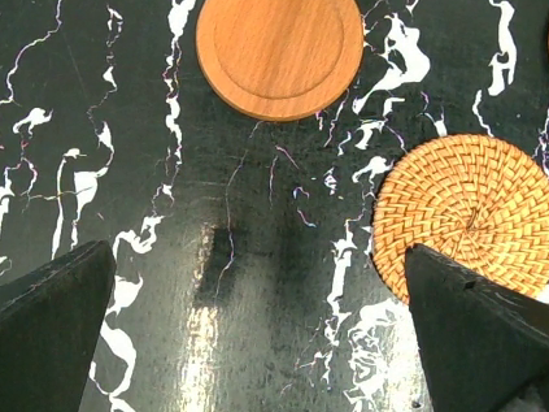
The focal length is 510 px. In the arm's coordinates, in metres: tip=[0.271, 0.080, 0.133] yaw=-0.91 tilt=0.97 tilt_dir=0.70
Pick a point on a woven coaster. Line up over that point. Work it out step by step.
Woven coaster: at (469, 198)
Where the gripper would land: (269, 250)
Offset right in the image: about 0.103 m
Offset up in the image: about 0.028 m
Image right, in the arm's axes = (cos(yaw), sin(yaw)) = (cos(-0.91), sin(-0.91)) = (0.614, -0.790)
Image up, in the arm's axes = (-sin(yaw), cos(yaw)) = (0.790, 0.614)
Move = offset right * image right + offset up * image up = 0.103 * (0.614, -0.790) + 0.028 * (0.790, 0.614) = (0.085, -0.064) m
New position = tip + move = (0.271, 0.080) + (0.085, -0.064) = (0.356, 0.016) m
Distance to move = sqrt(0.085^2 + (-0.064)^2) = 0.106 m
Already lined up (within 0.02 m)? 0.106 >= 0.02, so no
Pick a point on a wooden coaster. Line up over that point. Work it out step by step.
Wooden coaster: at (280, 26)
Where the gripper would land: (269, 250)
Offset right in the image: about 0.005 m
Offset up in the image: about 0.119 m
Image right, in the arm's axes = (cos(yaw), sin(yaw)) = (cos(-0.91), sin(-0.91)) = (0.614, -0.790)
Image up, in the arm's axes = (-sin(yaw), cos(yaw)) = (0.790, 0.614)
Move = offset right * image right + offset up * image up = 0.005 * (0.614, -0.790) + 0.119 * (0.790, 0.614) = (0.097, 0.069) m
New position = tip + move = (0.271, 0.080) + (0.097, 0.069) = (0.368, 0.149) m
Distance to move = sqrt(0.097^2 + 0.069^2) = 0.119 m
Already lined up (within 0.02 m)? 0.119 >= 0.02, so no
